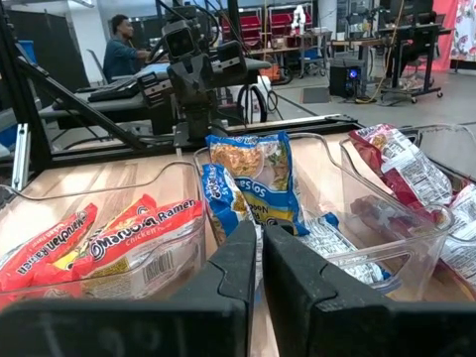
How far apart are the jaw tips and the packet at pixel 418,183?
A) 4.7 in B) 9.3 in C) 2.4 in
B)

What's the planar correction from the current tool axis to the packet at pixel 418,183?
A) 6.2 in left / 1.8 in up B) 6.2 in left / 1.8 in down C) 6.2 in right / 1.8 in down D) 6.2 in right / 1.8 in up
C)

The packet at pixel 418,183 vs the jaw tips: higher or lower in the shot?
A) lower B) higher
B)

